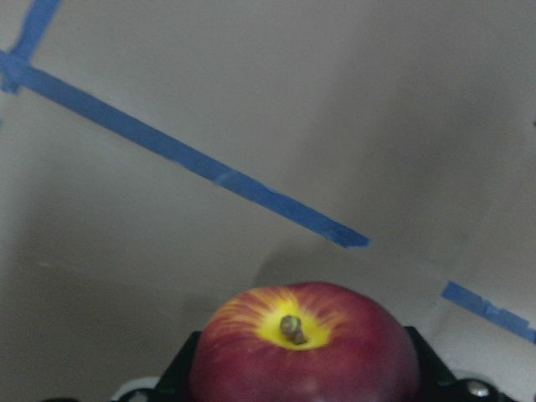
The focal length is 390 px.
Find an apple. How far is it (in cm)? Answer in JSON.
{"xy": [311, 341], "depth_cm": 12.8}
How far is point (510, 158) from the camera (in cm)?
19.3
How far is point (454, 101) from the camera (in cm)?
18.2
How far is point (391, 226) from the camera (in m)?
0.187
